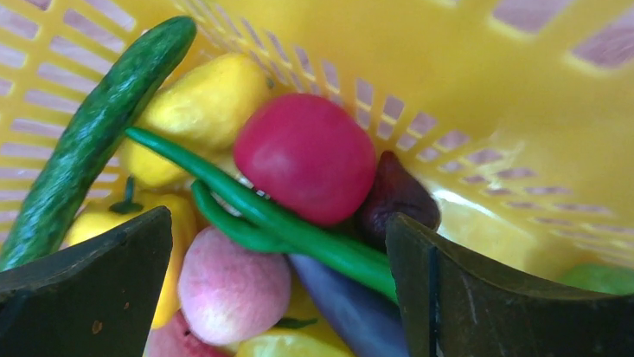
Input: If the long bumpy cucumber at 90,144 and the smooth round red tomato at 306,157 were packed in a box in reverse order from how the photo shows them, which side would the long bumpy cucumber at 90,144 be on, left or right?
Output: right
Input: Wiping the photo from its left edge toward its right edge, which gets reached sooner, the long bumpy cucumber at 90,144 or the glossy purple eggplant at 354,313?
Output: the long bumpy cucumber
